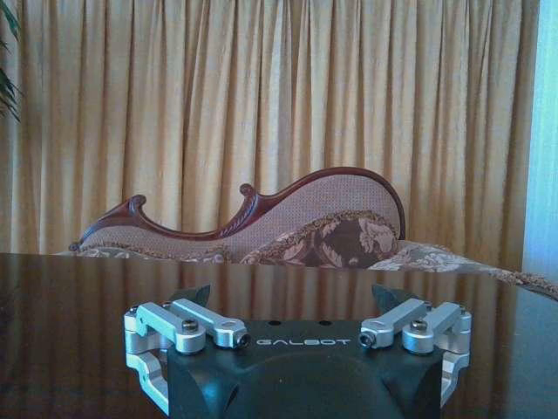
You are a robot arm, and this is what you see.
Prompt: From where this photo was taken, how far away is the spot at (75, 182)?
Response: 2.29 m

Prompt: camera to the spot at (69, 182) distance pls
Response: 2.28 m

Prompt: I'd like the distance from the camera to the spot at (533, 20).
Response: 2.21 m

